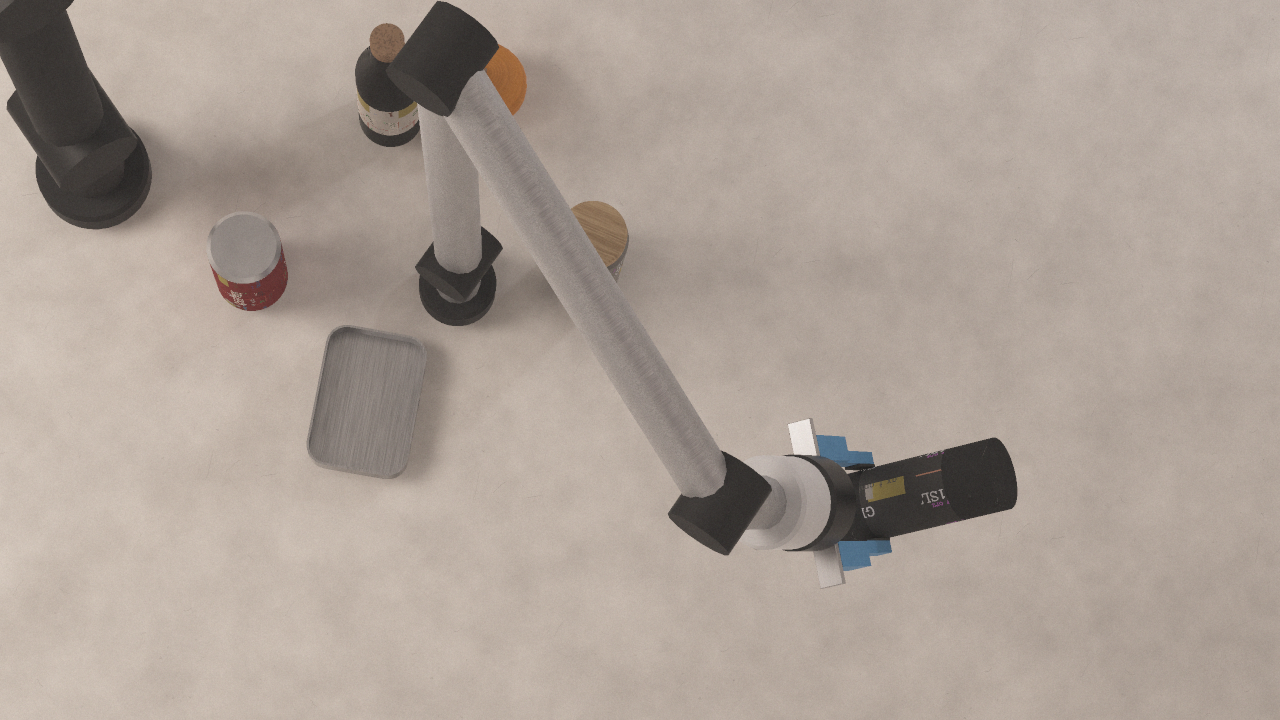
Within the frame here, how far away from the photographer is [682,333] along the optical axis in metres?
2.49

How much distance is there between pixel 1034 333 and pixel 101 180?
878mm

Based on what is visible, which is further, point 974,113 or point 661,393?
point 974,113

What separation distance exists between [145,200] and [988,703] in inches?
35.81

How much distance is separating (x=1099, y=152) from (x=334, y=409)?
2.533ft

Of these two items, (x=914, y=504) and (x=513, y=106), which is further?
(x=513, y=106)

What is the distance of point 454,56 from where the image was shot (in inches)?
71.13

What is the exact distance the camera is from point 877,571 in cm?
246.0

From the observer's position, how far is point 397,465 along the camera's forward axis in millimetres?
2441

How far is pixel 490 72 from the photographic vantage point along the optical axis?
2449 mm

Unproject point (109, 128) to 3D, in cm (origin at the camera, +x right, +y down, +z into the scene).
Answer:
(-45.5, -19.8, 227.6)

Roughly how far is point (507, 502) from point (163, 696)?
0.36 meters

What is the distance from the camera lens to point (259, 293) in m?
2.40

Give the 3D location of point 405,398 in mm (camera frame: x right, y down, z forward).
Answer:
(-217, 36, 2454)

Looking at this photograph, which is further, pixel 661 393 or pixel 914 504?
pixel 914 504

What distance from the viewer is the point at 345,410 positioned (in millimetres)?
2447

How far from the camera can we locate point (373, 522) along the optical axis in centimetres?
243.2
